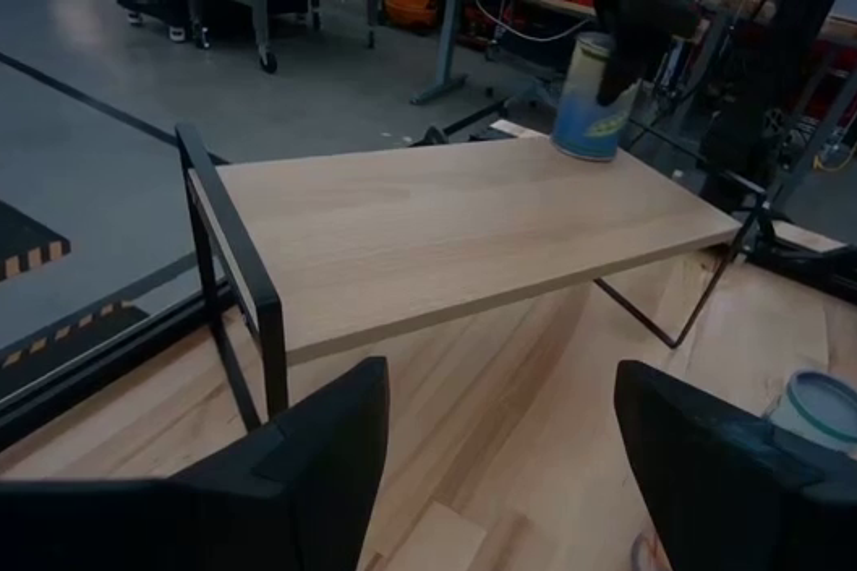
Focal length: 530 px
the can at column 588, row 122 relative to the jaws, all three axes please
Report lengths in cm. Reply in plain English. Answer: 10.1 cm to the right, 4.2 cm up and 40.4 cm forward from the fingertips.
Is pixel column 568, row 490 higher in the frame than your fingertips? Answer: No.
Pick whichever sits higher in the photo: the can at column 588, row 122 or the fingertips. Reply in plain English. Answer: In the photo, the can at column 588, row 122 appears higher than the fingertips.
